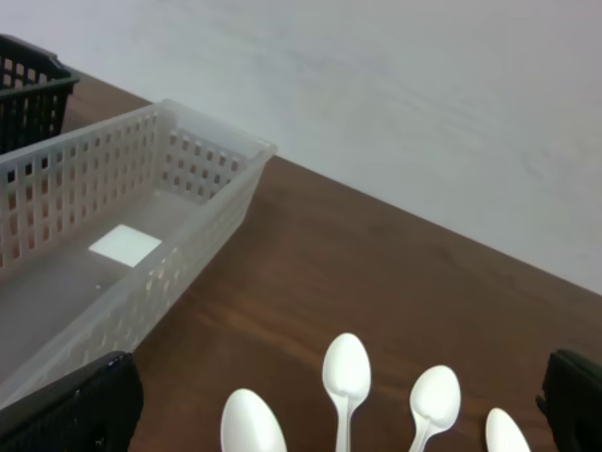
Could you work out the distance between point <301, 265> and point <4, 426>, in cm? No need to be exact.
37cm
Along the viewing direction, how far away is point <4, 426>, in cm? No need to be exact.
6cm
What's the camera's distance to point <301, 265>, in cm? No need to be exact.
43cm
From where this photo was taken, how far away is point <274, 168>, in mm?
601mm
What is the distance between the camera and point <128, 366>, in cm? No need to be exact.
10cm
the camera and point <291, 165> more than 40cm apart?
yep
